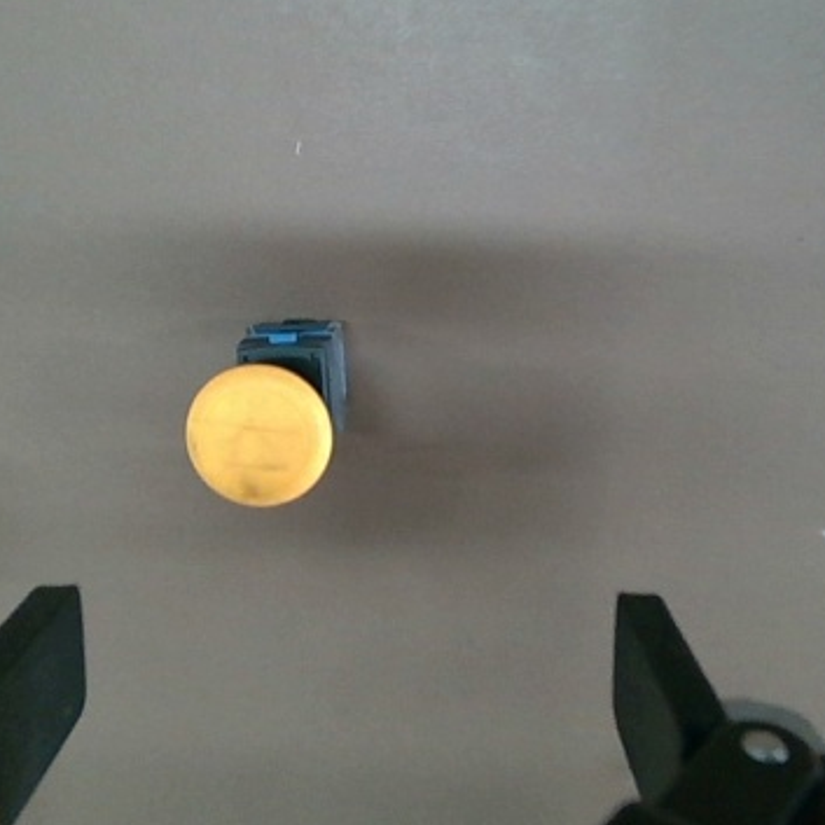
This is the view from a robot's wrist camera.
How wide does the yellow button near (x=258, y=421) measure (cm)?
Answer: 3.8 cm
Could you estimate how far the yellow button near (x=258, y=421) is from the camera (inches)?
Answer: 9.3 in
